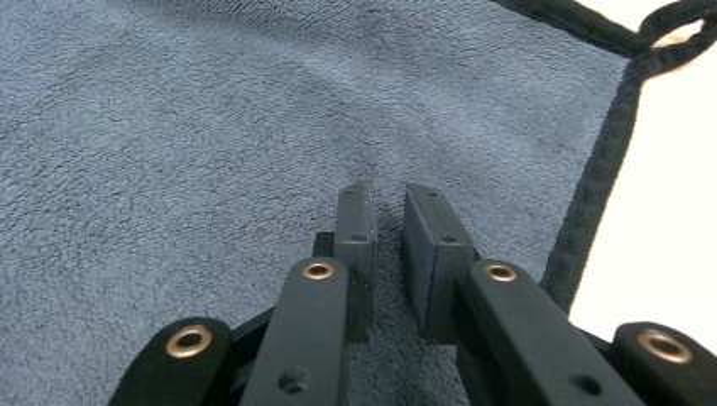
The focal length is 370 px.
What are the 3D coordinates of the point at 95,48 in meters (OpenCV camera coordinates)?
(-0.115, -0.068, 0.160)

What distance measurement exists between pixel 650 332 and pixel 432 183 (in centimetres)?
8.1

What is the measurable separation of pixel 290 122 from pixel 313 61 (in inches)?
1.41

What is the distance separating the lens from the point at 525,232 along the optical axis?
0.12 m

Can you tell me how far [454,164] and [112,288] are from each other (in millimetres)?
117

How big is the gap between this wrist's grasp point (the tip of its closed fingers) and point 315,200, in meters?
0.03

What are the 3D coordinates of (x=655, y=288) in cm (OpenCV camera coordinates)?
(9.8, 2.8, 12.0)

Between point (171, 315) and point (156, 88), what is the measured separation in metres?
0.10

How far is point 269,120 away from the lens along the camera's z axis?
144mm

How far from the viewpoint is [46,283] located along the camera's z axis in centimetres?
10.1

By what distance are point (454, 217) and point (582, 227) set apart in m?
0.06

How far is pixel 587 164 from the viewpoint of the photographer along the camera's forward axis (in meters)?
0.14

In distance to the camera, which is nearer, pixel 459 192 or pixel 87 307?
pixel 87 307

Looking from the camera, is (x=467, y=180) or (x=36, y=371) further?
(x=467, y=180)

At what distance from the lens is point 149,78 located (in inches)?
6.01

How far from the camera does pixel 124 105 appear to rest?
0.14 m

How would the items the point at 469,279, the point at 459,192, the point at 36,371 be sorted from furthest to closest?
the point at 459,192 > the point at 36,371 > the point at 469,279

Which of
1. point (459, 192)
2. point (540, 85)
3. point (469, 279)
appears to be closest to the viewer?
point (469, 279)

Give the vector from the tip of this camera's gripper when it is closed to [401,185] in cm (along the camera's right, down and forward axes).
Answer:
(0.7, -1.3, 2.0)

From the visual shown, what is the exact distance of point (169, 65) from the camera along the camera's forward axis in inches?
6.18

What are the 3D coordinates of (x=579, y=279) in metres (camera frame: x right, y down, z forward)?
(0.063, 0.022, 0.104)

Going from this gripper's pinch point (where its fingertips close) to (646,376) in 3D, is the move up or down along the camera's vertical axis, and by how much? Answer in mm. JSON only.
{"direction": "down", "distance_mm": 19}

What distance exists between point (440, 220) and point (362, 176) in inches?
2.13

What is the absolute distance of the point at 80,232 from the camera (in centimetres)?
11.2

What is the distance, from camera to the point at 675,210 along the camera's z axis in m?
0.13

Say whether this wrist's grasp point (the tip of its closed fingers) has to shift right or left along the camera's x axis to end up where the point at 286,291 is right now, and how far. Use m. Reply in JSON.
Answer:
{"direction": "left", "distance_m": 0.022}
